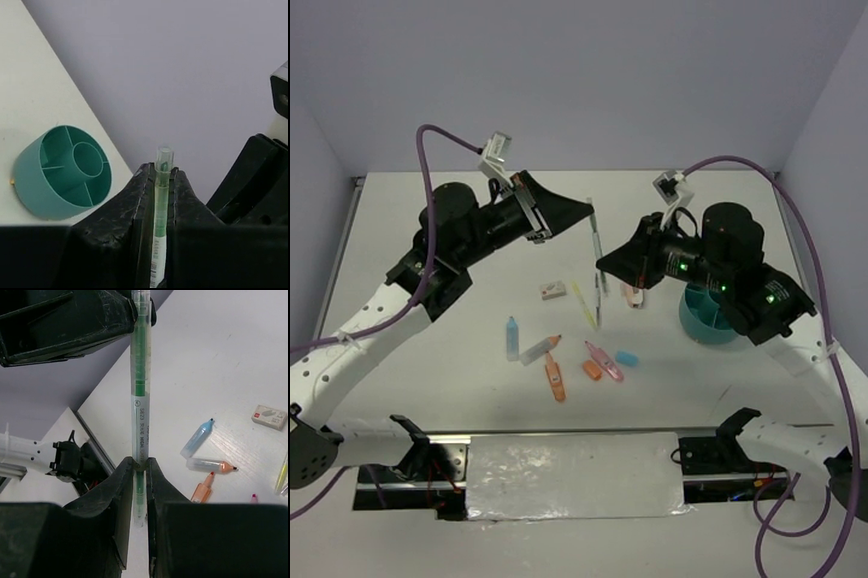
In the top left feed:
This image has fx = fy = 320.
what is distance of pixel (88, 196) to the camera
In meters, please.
Around 0.535 meters.
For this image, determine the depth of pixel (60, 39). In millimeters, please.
Around 813 millimeters.
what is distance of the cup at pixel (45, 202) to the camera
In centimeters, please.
Around 50.5 centimeters.
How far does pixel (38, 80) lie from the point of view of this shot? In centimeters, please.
Around 69.9 centimeters.
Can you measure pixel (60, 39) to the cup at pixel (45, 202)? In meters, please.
Around 0.469 meters.
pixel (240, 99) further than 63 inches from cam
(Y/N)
N.
